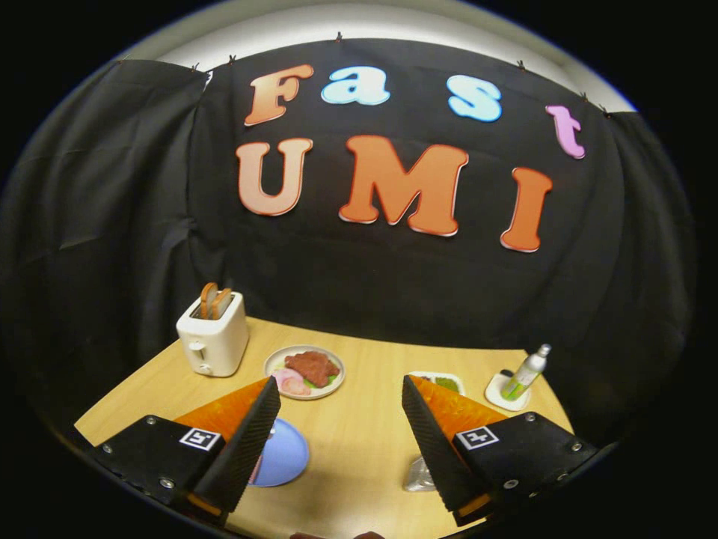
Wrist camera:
As seen in the photo, which lies farther from the camera: the wooden table @ (356, 442) or the bottle @ (526, 372)?
Answer: the bottle
Are the camera and the white toaster @ (212, 335) separated by more than 20 cm?
Answer: yes
distance from camera to the blue plate @ (286, 454), in centimeters?
Answer: approx. 28.1 cm
I want to know how far the spot at (137, 323) is from the camera. (Unit: centimeters)
Answer: approx. 70.5 cm
Give me the range from the camera to the spot at (404, 241). (Unit: centimeters)
Answer: approx. 71.2 cm
Would you say the spot at (186, 218) lies more than 200 cm from where the camera is?
Answer: no
Q: distance between the spot at (319, 366) and the white toaster @ (212, 335), in centimeters?
Answer: approx. 25.9 cm
Which has the larger depth value, the spot at (179, 287) or the spot at (319, 366)?
Answer: the spot at (179, 287)
